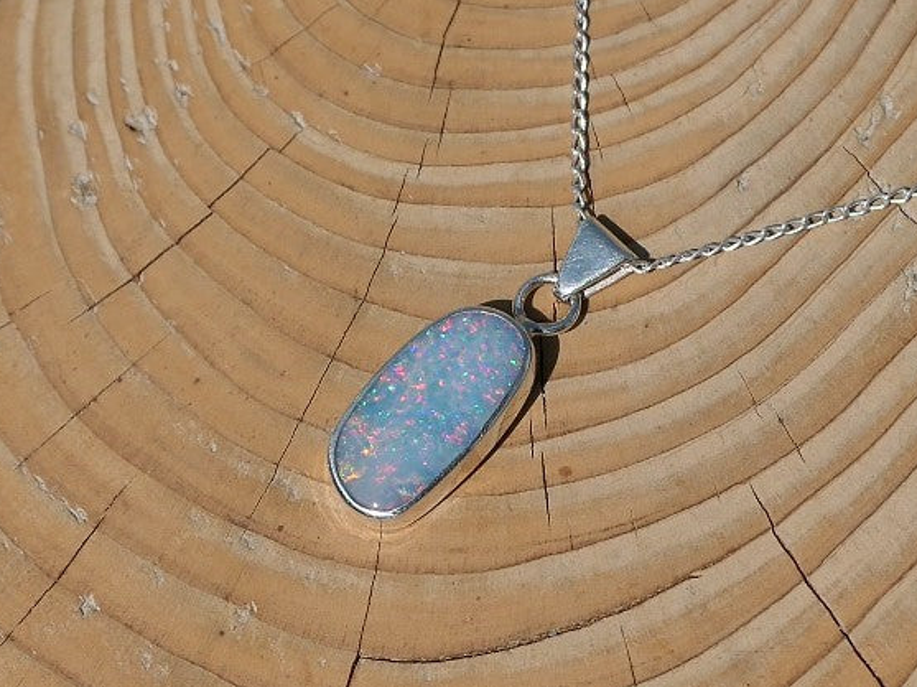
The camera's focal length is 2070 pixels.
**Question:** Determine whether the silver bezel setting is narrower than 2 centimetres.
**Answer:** yep

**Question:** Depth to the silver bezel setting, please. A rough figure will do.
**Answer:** 13 centimetres

